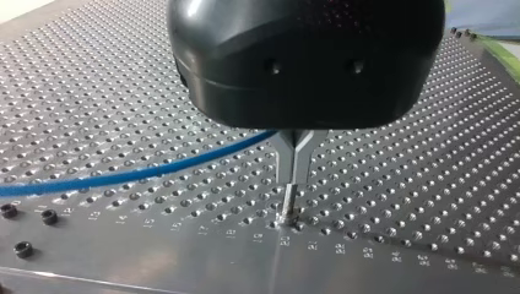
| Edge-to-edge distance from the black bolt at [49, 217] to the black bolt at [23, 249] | 0.8 inches |
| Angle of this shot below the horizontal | 34 deg |
